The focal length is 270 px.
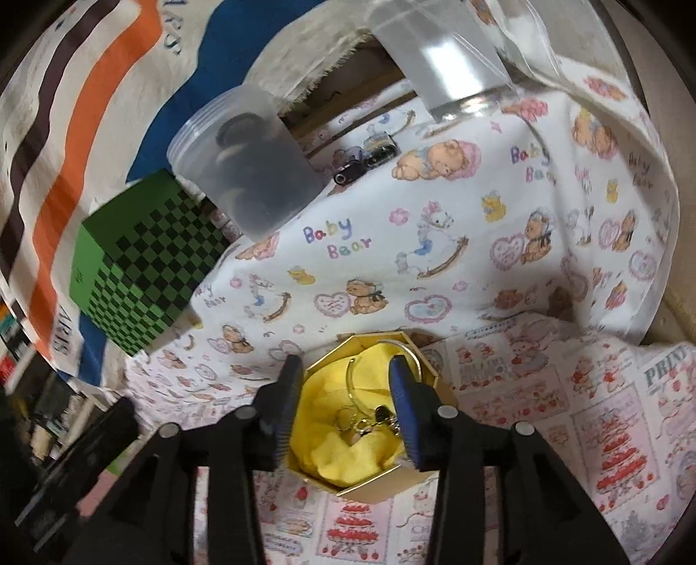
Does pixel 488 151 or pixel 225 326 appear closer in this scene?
pixel 488 151

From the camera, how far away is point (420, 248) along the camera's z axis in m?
0.150

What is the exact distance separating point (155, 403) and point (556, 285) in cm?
65.1

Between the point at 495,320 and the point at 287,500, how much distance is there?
8.75 inches

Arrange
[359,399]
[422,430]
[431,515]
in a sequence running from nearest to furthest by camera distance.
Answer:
[422,430], [431,515], [359,399]

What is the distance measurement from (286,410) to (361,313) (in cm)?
12.4

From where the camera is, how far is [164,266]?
206mm

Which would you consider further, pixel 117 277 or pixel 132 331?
pixel 132 331

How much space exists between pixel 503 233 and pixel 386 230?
0.240 feet

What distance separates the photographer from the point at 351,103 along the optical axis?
205mm

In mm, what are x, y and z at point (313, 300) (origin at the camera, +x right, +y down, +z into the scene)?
(-24, 5, 198)

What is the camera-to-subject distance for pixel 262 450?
64 millimetres

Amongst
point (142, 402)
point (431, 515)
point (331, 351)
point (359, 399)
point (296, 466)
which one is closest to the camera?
point (431, 515)

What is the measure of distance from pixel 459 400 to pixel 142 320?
28.3cm

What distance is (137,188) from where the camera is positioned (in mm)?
194

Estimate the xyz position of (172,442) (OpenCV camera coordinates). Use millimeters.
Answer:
(-53, 45, 58)

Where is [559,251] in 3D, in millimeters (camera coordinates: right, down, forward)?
(149, -29, 141)

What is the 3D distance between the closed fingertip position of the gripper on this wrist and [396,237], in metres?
0.076

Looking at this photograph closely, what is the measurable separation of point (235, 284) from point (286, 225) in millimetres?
65

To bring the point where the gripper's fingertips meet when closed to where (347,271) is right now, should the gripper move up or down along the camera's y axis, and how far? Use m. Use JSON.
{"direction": "up", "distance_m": 0.050}

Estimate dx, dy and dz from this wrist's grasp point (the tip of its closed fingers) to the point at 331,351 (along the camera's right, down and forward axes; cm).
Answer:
(-1.3, 1.1, 8.5)

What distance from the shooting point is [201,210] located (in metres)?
0.268

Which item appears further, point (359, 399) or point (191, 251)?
point (191, 251)

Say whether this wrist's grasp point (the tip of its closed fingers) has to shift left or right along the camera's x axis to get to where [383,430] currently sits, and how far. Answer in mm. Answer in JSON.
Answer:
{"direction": "right", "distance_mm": 23}

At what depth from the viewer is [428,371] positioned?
14.9cm

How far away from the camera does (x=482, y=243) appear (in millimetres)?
144

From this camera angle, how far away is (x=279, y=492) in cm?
17.3
